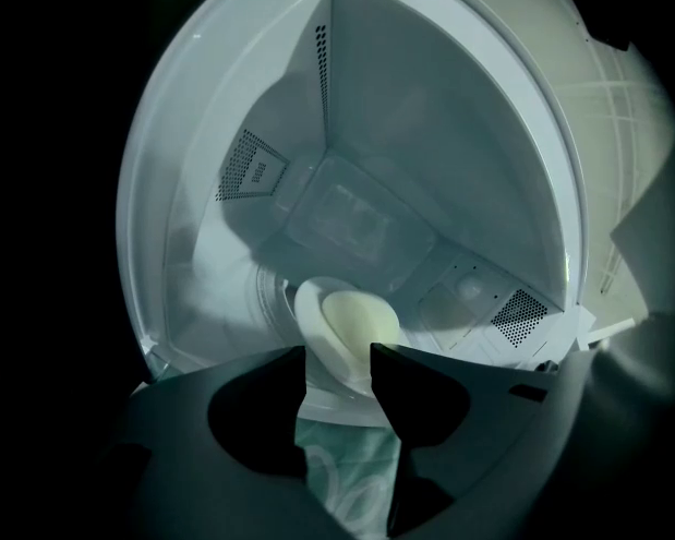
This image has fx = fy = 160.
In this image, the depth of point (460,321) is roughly 18.8 cm.
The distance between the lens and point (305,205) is 26.3 cm.
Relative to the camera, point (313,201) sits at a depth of 26.2 cm.
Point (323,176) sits 24.5 cm from the camera.
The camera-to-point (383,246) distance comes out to 30.3 cm.
